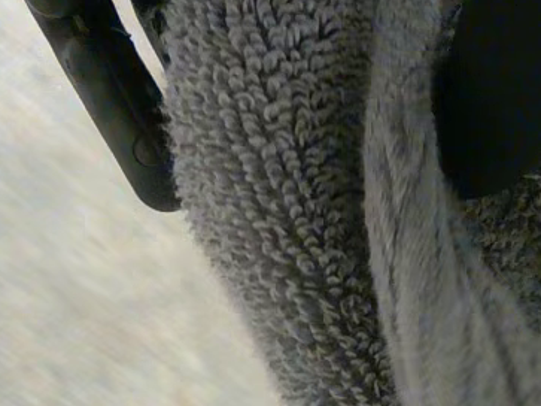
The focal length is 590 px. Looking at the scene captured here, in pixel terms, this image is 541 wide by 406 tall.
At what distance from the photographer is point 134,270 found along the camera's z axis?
22.84 inches

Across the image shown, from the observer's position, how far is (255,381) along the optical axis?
0.595 m

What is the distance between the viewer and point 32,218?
1.852ft

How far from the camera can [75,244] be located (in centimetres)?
57.0

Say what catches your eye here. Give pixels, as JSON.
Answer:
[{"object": "towel", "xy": [294, 224]}]

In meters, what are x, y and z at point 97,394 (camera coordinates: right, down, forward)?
(-0.160, 0.178, 0.560)

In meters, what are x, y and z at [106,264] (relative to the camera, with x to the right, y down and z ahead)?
(-0.155, 0.059, 0.574)

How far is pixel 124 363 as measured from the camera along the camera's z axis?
0.569 m

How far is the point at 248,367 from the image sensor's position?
0.595 m

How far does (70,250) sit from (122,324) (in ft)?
0.281

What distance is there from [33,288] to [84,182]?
10.7 centimetres

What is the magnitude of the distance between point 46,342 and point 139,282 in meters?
0.096

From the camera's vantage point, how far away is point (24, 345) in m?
0.551

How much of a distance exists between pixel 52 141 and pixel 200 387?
27.6 cm

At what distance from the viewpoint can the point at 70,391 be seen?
0.555 m
